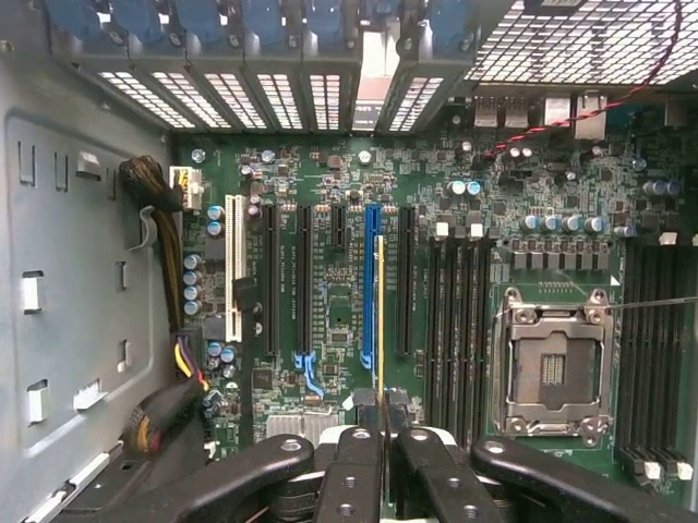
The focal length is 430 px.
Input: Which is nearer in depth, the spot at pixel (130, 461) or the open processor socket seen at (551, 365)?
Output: the spot at pixel (130, 461)
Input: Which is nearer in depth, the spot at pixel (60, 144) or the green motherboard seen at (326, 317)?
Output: the spot at pixel (60, 144)
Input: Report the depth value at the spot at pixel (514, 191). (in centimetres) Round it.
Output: 26cm
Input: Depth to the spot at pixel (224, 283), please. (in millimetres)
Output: 264mm
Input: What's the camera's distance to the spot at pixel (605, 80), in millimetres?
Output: 221mm
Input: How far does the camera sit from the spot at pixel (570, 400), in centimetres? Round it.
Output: 27cm
